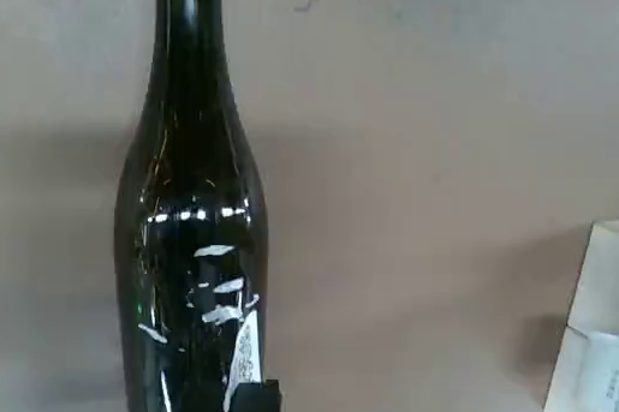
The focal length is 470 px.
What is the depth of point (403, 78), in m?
0.299
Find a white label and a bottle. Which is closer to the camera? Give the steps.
White label: at (609, 389), depth ≈ 38.4 cm
Bottle: at (190, 213), depth ≈ 23.3 cm
Comparison: 23.3 < 38.4
Closer: bottle
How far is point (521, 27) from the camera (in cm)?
30.5
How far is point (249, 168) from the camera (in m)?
0.259
